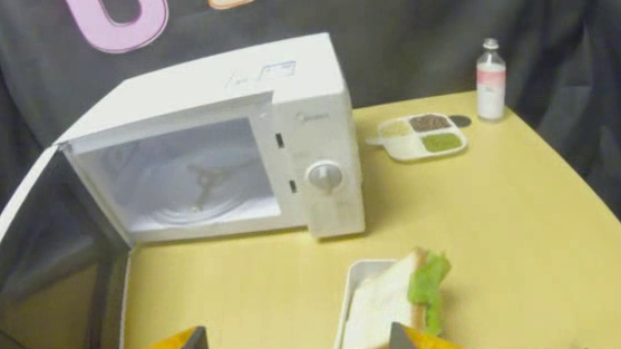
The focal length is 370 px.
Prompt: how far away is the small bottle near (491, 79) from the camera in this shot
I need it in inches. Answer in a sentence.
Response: The small bottle near (491, 79) sits 24.4 inches from the camera.

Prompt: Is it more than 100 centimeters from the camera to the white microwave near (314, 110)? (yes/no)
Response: No

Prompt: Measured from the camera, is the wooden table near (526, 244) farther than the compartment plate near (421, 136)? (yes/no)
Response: No

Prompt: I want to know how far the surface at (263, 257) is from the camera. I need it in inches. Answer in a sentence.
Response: From the lens, the surface at (263, 257) is about 20.4 inches away.

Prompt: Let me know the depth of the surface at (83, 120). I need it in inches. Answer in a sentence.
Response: Seen from the camera, the surface at (83, 120) lies at a depth of 20.3 inches.

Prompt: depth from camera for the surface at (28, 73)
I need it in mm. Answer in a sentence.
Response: From the viewpoint of this photo, the surface at (28, 73) is 728 millimeters away.

